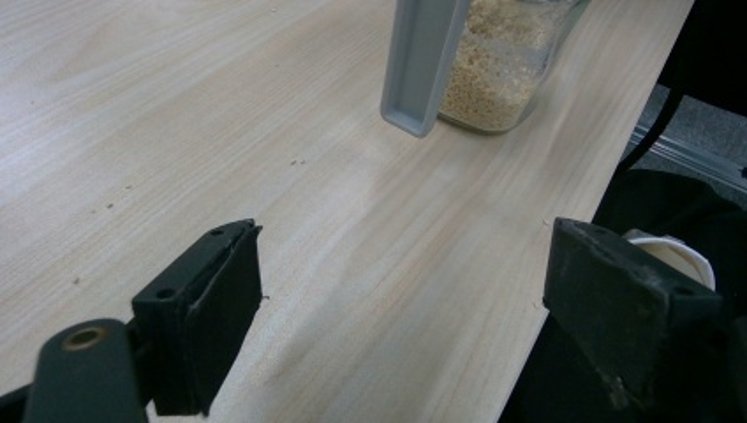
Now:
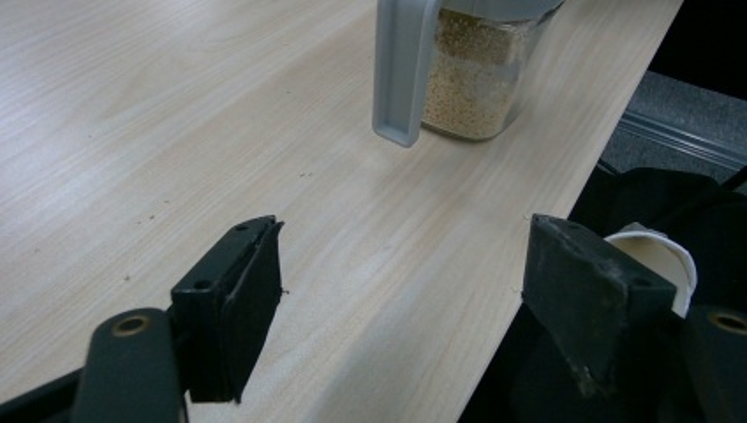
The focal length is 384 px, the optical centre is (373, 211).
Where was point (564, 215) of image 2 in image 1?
[588, 219]
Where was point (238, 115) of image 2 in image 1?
[218, 88]
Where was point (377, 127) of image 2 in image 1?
[386, 112]
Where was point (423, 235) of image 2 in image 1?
[434, 238]
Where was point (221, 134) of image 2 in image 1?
[197, 110]
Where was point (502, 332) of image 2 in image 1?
[525, 355]
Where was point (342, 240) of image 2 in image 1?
[341, 242]
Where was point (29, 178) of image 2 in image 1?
out of view
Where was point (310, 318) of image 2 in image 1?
[304, 335]
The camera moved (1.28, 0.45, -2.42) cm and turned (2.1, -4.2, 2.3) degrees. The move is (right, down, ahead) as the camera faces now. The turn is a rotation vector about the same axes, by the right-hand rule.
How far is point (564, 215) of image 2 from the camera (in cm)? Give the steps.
Match in image 1: (588, 219)
Lens distortion: small
Corrected for the turn = (588, 219) rotated by (-2.1, 4.2, -2.3) degrees = (627, 224)
Parallax in x = 627 − 564 = 63 px
Pixels from centre = 627 − 373 = 254 px
Depth = (focal length × move right − pixels from centre × move ahead) ÷ parallax = (384 × 1.28 − 254 × (-2.42)) ÷ 63 = (491.52 − (-614.68)) ÷ 63 = 1106.2 ÷ 63 = 17.6 cm
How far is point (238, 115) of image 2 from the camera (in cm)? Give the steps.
Match in image 1: (218, 88)
Lens distortion: small
Corrected for the turn = (218, 88) rotated by (-2.1, 4.2, -2.3) degrees = (247, 112)
Parallax in x = 247 − 238 = 9 px, too small to triangulate
Depth ≈ 22.1 cm
